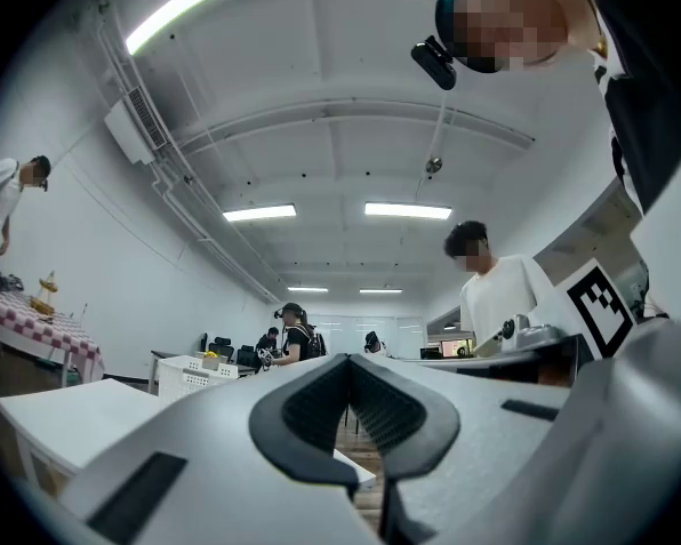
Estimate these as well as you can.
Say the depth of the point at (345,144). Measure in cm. 206.8 cm
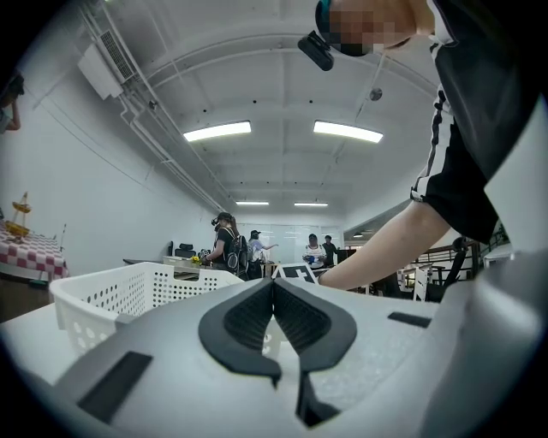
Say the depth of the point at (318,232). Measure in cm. 524.6 cm
